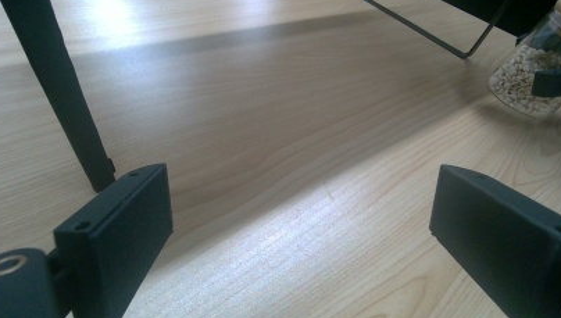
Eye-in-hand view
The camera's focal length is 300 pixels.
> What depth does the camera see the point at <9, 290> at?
4.8 centimetres
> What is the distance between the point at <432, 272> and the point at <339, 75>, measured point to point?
19.5 centimetres
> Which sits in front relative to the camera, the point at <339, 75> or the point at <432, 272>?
the point at <432, 272>
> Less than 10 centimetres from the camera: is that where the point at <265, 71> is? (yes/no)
no
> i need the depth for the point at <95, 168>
15.1 centimetres
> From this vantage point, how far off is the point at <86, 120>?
13.0 centimetres
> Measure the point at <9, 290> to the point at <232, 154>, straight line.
15.8 centimetres
